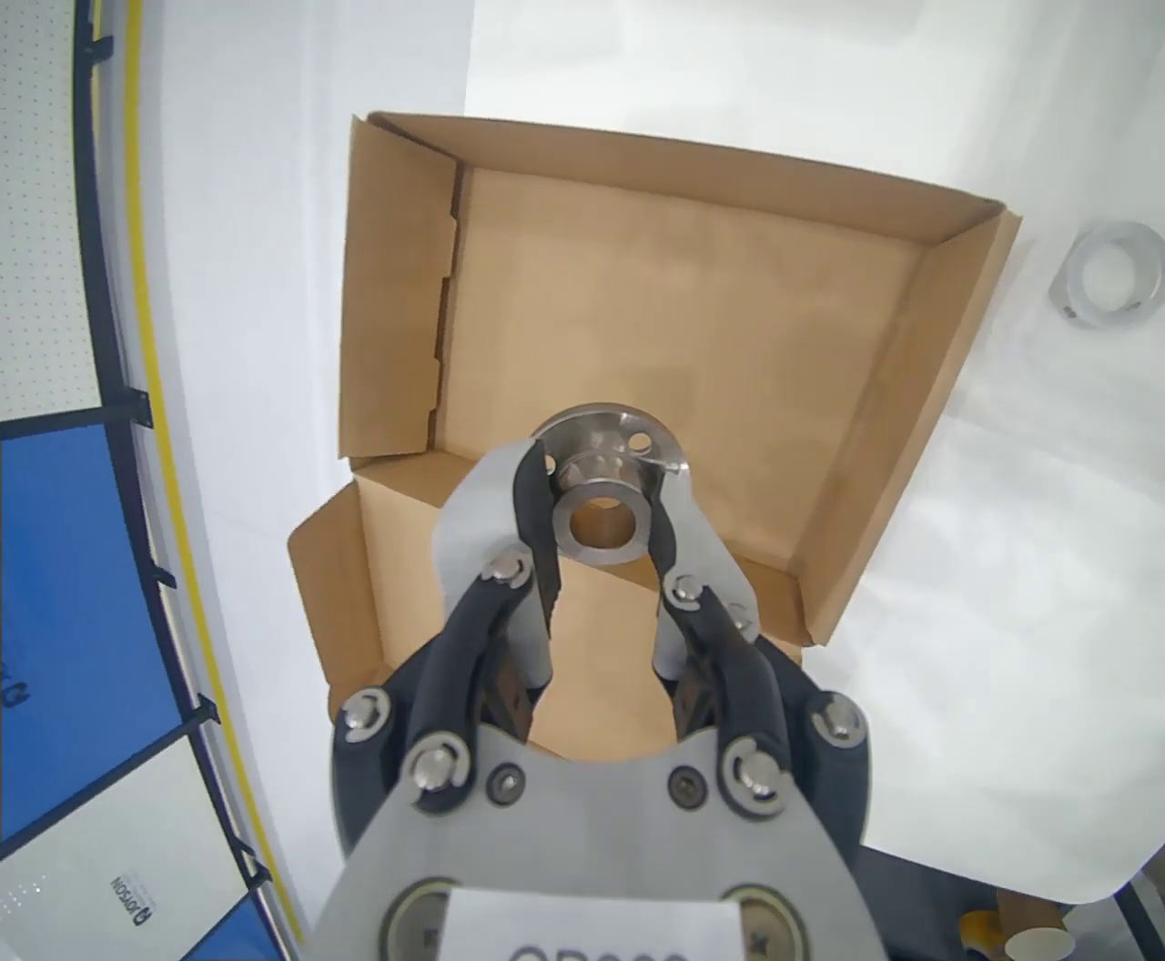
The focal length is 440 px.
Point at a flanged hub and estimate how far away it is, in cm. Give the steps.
Pixel: (599, 526)
Edge pixels: (601, 404), (634, 560)
Size in the image = sqrt((634 - 601)^2 + (560 - 404)^2) = 159 px
Real size ≈ 5.0 cm
Distance from the camera = focal length * real size / size in the image = 440 * 5.0 / 159 = 13.8 cm
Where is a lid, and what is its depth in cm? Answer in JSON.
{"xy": [401, 564], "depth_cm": 32.3}
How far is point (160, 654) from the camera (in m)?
1.46
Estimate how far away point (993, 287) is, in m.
0.16
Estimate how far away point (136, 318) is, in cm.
118.9
